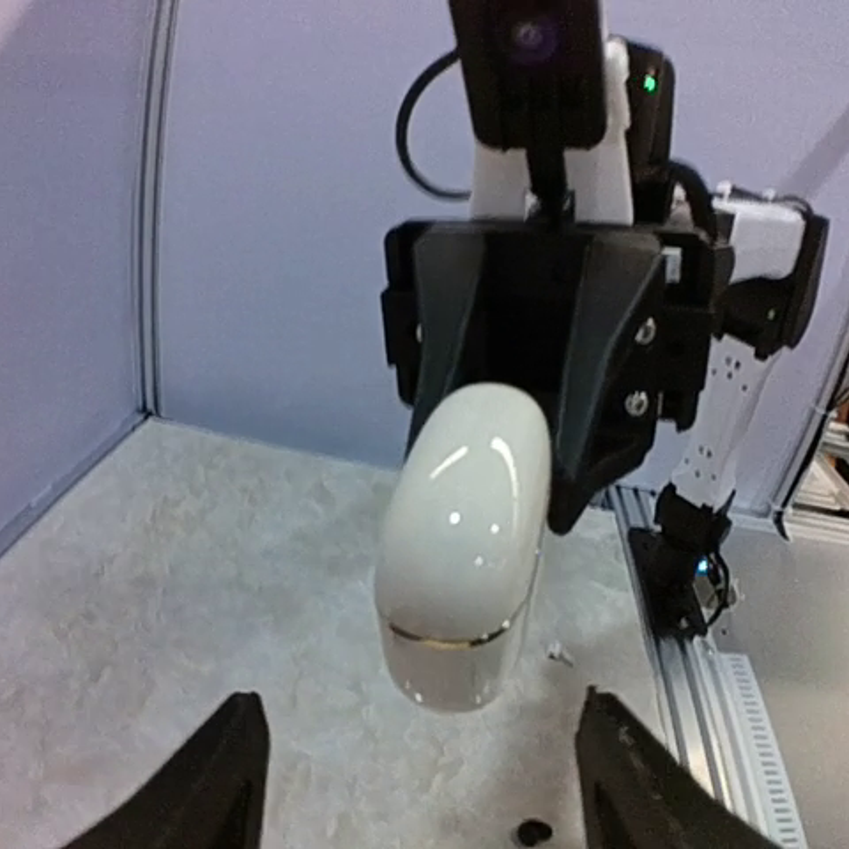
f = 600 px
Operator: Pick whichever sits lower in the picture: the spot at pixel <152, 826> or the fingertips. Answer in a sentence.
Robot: The spot at pixel <152, 826> is lower in the picture.
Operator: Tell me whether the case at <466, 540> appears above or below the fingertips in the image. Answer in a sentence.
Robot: The case at <466, 540> appears above the fingertips in the image.
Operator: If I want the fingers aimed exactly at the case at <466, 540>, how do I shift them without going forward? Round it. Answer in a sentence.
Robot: Jog 1 centimetre to the right and 4 centimetres up.
